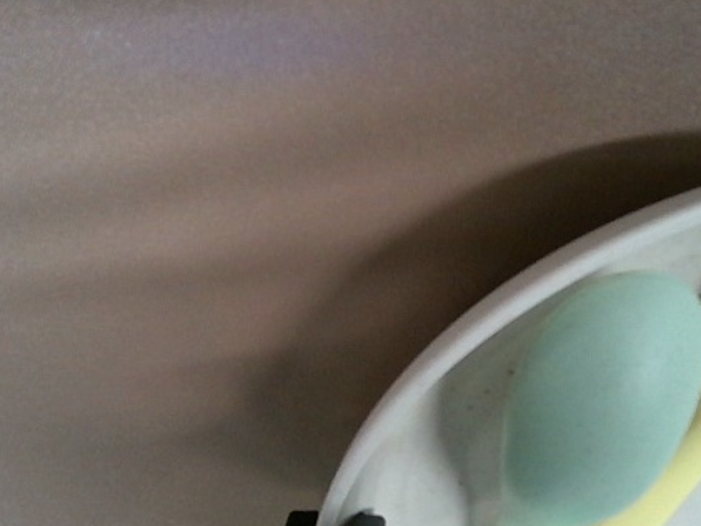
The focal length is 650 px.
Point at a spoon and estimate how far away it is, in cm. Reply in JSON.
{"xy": [608, 382], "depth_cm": 12.0}
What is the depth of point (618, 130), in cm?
11.2
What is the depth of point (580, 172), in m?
0.116
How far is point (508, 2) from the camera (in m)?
0.097
